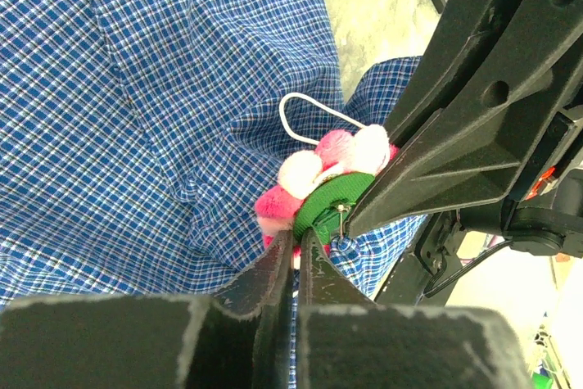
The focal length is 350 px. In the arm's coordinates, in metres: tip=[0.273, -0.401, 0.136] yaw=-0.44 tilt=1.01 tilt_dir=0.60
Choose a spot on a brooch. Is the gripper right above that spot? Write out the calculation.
Brooch: pixel (330, 180)
Spot straight below the gripper: (220, 216)
Error right in the picture: about -0.003 m
Error up in the picture: about 0.024 m
Picture right, in the arm's axes = (cos(yaw), sin(yaw)) = (cos(-0.44), sin(-0.44)) = (0.905, -0.426)
Picture up, in the arm's axes = (-sin(yaw), cos(yaw)) = (0.426, 0.905)
Move = error right * picture right + error up * picture up = -0.003 * (0.905, -0.426) + 0.024 * (0.426, 0.905) = (0.008, 0.023) m
Goal = tip + move = (0.273, -0.401) + (0.008, 0.023) = (0.281, -0.378) m
Distance to move = sqrt(0.008^2 + 0.023^2) = 0.024 m
Lined up (within 0.02 m)? 0.024 >= 0.02, so no
